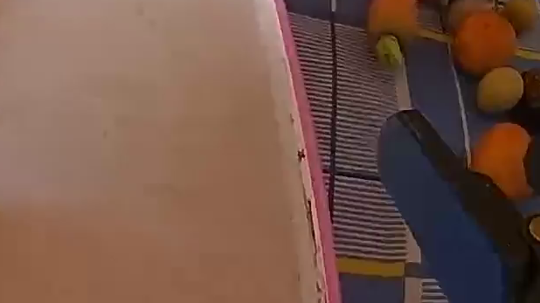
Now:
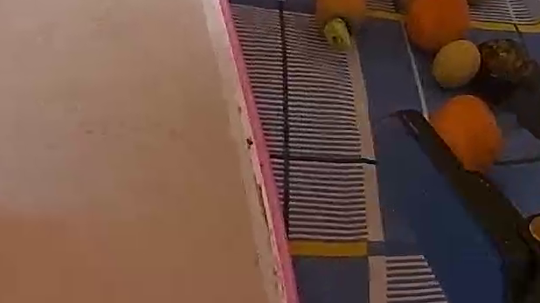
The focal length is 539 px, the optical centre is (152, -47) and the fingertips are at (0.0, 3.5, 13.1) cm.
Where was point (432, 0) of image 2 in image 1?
[480, 25]
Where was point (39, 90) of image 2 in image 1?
[84, 84]
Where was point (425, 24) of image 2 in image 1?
[472, 48]
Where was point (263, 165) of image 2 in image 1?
[315, 179]
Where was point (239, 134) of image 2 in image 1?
[290, 146]
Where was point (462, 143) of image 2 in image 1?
[500, 166]
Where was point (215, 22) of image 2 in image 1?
[269, 28]
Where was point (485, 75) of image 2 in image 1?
[526, 104]
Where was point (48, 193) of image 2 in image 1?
[86, 192]
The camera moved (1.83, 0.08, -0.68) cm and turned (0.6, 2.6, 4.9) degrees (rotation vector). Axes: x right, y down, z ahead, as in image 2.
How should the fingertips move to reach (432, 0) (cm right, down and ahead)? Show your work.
In image 1: (480, 25)
Lens distortion: too large to triangulate
Depth by eye ≈ 28.4 cm
Right of the camera ≈ 16.4 cm
Down from the camera ≈ 2.7 cm
From the fingertips = (right, down, depth) − fingertips = (16.4, 2.7, 28.4) − (0.0, 3.5, 13.1) = (16.4, -0.8, 15.3) cm
Between the fingers? no
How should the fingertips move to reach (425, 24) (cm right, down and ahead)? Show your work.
In image 1: (472, 48)
Lens distortion: too large to triangulate
Depth by eye ≈ 28.0 cm
Right of the camera ≈ 15.7 cm
Down from the camera ≈ 4.1 cm
From the fingertips = (right, down, depth) − fingertips = (15.7, 4.1, 28.0) − (0.0, 3.5, 13.1) = (15.7, 0.6, 14.9) cm
Between the fingers? no
